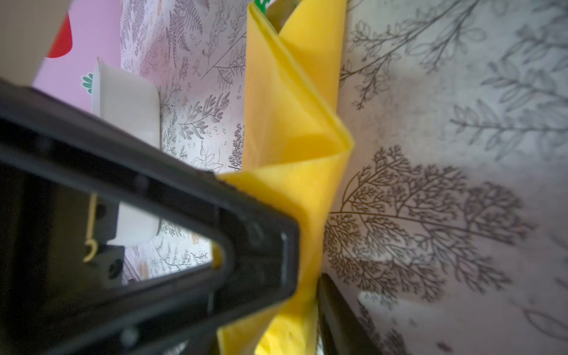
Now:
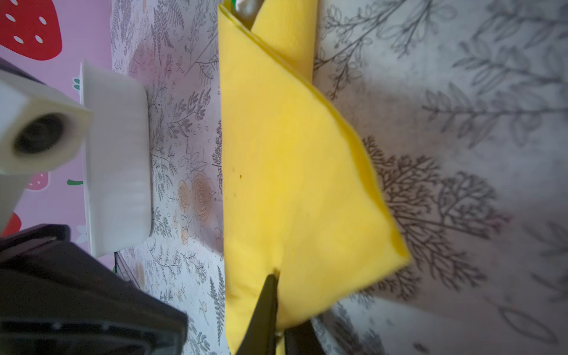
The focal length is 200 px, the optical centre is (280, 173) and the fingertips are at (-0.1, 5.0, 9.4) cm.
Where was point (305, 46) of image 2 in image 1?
[331, 56]
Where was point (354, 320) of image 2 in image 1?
[376, 320]
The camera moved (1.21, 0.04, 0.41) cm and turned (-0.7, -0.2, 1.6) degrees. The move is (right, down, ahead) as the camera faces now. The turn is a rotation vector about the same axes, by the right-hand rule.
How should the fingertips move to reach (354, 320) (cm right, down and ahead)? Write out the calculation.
In image 1: (376, 320)
Lens distortion: small
With the camera's turn undone = (376, 320) rotated by (0.7, 0.2, -1.6) degrees = (380, 314)
Shift in x = 380 - 354 = 26 px
Pixels from centre = 380 - 280 = 100 px
Depth = (focal length * move right - pixels from centre * move ahead) / shift = (200 * 1.21 - 100 * 0.41) / 26 = (242 - 41) / 26 = 201 / 26 = 7.7 cm
Right of the camera ~ 2.9 cm
Down from the camera ~ 5.4 cm
Offset = (right, down, depth) - fingertips = (2.9, 5.4, 7.7) - (-0.1, 5.0, 9.4) = (3.0, 0.4, -1.7) cm
Would the fingertips close on that exact spot? maybe
